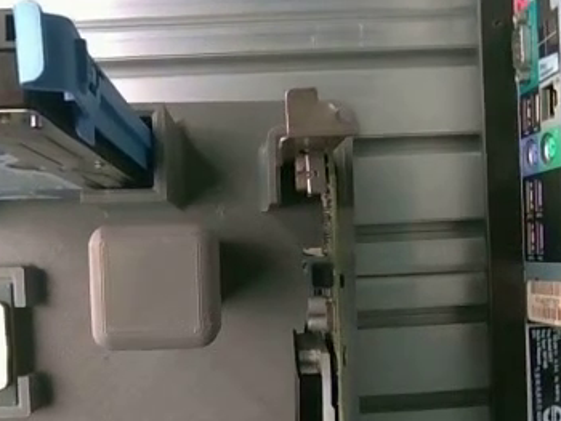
closer to viewer the spot at pixel (157, 72) vs the spot at pixel (556, 231) = the spot at pixel (556, 231)
closer to camera (the spot at pixel (140, 311) vs the spot at pixel (425, 120)) = the spot at pixel (140, 311)
the spot at pixel (441, 410) distance to camera = 11.2 in
real distance the spot at pixel (556, 231) to the spot at pixel (441, 410) = 3.9 in
the spot at pixel (230, 404) z distance from camera = 11.0 in
direct distance the spot at pixel (230, 404)–the spot at pixel (425, 120) = 6.2 in
3D distance between the spot at pixel (140, 311) and the spot at pixel (157, 72) = 6.9 in
measured depth of the spot at pixel (92, 352) = 10.9 in
